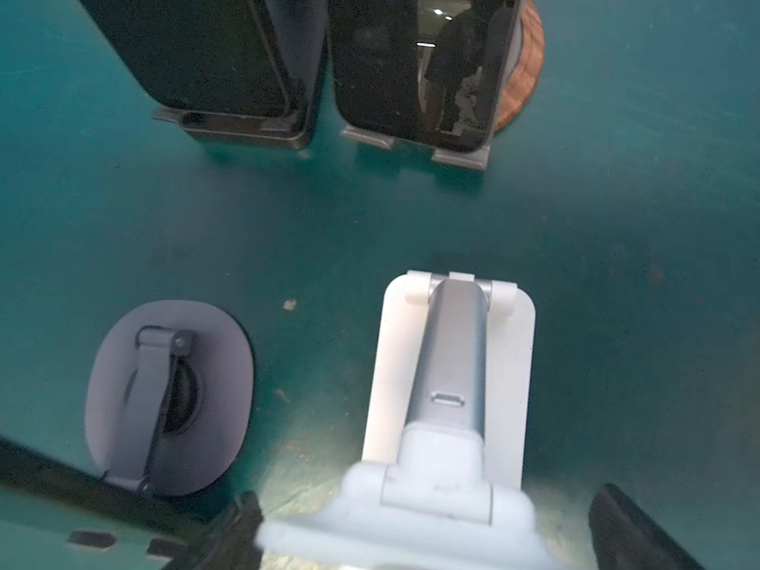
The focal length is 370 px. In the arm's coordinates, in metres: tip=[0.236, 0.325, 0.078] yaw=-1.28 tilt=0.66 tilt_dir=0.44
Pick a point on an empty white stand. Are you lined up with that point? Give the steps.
Empty white stand: at (451, 362)
Going straight down, the gripper lands at: (415, 511)
Gap right in the image ≈ 0.010 m
Gap up in the image ≈ 0.037 m
Image right, in the arm's axes = (cos(yaw), sin(yaw)) = (cos(-1.28), sin(-1.28)) = (0.287, -0.958)
Image up, in the arm's axes = (-sin(yaw), cos(yaw)) = (0.958, 0.287)
Move = gap right × image right + gap up × image up = 0.010 × (0.287, -0.958) + 0.037 × (0.958, 0.287) = (0.038, 0.001) m
New position = tip + move = (0.236, 0.325) + (0.038, 0.001) = (0.274, 0.326) m
Length of the move = √(0.038² + 0.001²) = 0.038 m
Lined up (within 0.02 m)? 0.038 ≥ 0.02, so no
